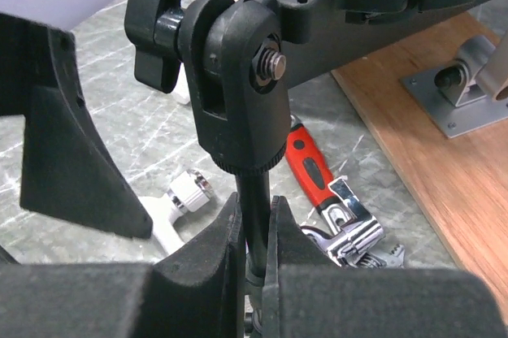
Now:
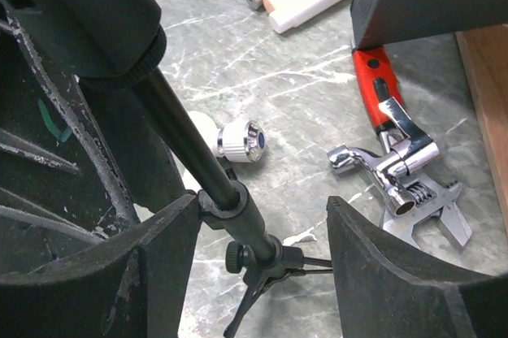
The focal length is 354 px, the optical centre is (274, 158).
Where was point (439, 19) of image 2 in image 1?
[317, 64]
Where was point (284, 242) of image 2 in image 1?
hidden
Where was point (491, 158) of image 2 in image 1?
[392, 160]
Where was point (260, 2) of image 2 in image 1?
hidden
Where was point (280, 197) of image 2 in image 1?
hidden
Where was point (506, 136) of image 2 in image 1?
[396, 140]
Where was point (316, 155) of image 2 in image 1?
hidden
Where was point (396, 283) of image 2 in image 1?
on the gripper
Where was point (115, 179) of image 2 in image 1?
moved
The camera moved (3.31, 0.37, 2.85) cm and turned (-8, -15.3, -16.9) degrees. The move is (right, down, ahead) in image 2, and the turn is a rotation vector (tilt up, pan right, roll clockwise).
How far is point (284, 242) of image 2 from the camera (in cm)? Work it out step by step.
Same point in image 1: hidden, so can't triangulate
Estimated depth ≈ 29.6 cm
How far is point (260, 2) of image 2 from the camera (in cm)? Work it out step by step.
Same point in image 1: hidden, so can't triangulate
Estimated depth ≈ 43.3 cm
